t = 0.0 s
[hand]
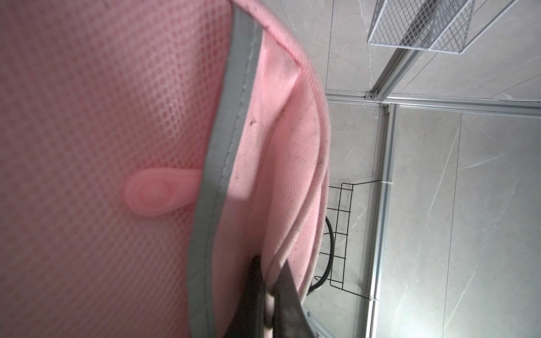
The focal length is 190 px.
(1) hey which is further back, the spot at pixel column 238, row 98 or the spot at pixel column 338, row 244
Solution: The spot at pixel column 338, row 244.
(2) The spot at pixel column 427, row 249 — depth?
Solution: 62.2cm.
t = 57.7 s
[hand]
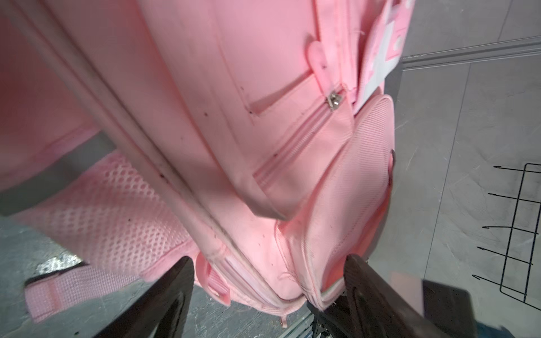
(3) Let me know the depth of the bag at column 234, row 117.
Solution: 7.9cm.
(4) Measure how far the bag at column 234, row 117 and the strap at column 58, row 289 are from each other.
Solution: 17.3cm.
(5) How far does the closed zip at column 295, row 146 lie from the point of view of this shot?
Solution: 10.4cm.
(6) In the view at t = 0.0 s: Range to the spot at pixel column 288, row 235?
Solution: 8.2cm.
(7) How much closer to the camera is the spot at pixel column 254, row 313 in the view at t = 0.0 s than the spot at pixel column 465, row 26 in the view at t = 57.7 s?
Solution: 47.1cm.
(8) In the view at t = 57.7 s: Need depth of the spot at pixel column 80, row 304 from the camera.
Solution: 14.1cm.
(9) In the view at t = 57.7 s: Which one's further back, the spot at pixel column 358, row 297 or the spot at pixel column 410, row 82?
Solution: The spot at pixel column 410, row 82.
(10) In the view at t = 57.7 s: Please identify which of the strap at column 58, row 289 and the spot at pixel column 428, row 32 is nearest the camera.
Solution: The strap at column 58, row 289.
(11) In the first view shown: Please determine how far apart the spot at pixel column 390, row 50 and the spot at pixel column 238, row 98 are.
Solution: 57.1cm.
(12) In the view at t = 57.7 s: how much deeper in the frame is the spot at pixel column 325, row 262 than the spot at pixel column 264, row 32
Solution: 8.1cm.
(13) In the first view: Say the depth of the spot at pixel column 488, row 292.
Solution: 57.6cm.
